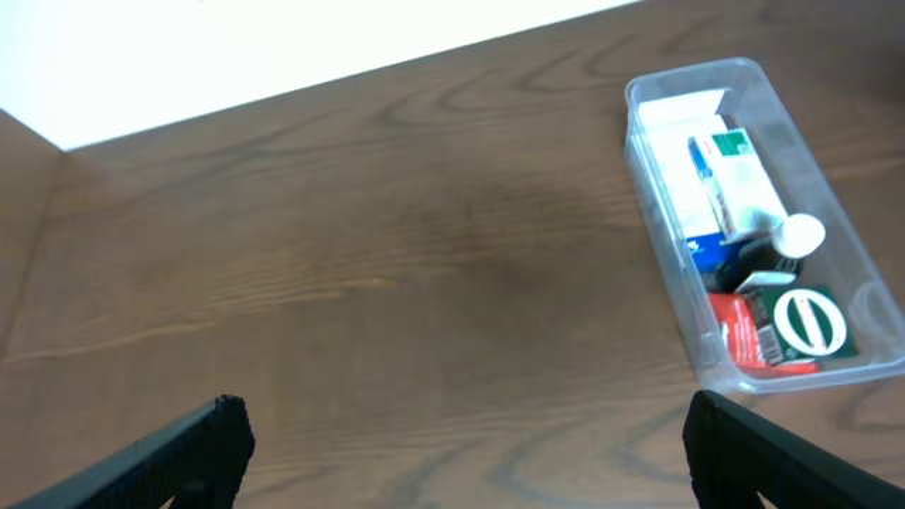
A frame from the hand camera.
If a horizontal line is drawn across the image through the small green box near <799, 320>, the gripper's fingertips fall below it.
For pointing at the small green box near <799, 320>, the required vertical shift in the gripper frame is down.
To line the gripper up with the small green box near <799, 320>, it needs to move 285mm to the right.
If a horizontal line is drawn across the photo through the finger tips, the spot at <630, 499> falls below it.
